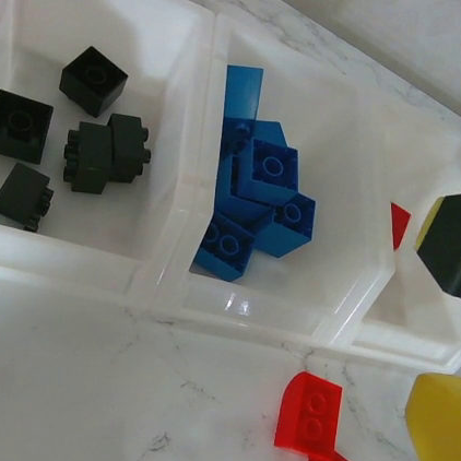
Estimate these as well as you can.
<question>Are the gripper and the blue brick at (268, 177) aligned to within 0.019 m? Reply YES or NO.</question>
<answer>NO</answer>
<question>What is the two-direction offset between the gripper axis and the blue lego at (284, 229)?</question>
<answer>0.059 m to the right; 0.047 m down</answer>
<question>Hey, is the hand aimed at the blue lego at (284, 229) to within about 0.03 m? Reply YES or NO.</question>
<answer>NO</answer>
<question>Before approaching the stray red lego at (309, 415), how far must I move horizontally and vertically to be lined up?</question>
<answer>0.073 m to the right; 0.143 m down</answer>
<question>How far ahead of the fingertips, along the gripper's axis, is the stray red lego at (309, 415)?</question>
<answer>About 0.117 m</answer>
